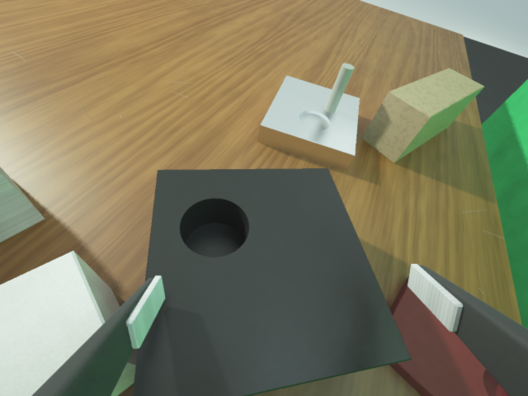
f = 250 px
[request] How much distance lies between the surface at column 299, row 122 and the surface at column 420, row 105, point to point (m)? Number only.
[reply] 0.11
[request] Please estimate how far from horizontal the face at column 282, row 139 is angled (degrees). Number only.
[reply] 90
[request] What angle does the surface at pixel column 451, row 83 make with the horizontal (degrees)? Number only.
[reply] 0
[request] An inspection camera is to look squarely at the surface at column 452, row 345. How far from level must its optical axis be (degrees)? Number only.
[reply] 90
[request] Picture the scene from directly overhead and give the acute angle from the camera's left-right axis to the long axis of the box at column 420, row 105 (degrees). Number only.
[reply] 38
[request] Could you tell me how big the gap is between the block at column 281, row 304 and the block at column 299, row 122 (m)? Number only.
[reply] 0.06
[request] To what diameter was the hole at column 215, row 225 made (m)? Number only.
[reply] 0.03
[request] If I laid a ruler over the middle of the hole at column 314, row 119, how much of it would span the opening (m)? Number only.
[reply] 0.03
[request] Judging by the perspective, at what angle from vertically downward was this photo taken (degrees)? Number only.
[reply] 39
